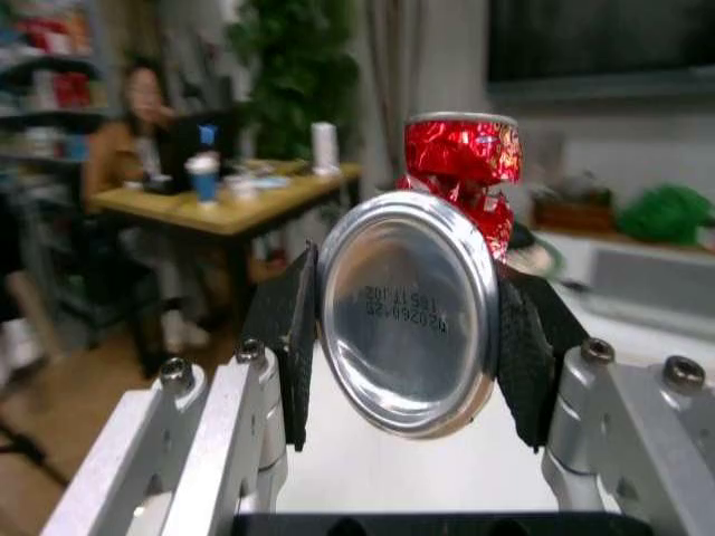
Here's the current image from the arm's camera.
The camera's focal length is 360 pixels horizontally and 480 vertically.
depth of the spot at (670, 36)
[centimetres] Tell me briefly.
The depth of the spot at (670, 36) is 165.2 cm.
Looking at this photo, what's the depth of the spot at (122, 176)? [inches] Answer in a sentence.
Measured from the camera, the spot at (122, 176) is 70.9 in away.
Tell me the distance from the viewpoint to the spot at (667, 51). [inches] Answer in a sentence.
The distance from the camera to the spot at (667, 51) is 65.8 in.
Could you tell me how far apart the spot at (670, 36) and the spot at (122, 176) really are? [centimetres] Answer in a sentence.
In the real scene, the spot at (670, 36) and the spot at (122, 176) are separated by 265.0 cm, point to point.
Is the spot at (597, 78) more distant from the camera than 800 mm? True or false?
true
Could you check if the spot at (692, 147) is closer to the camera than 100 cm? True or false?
false
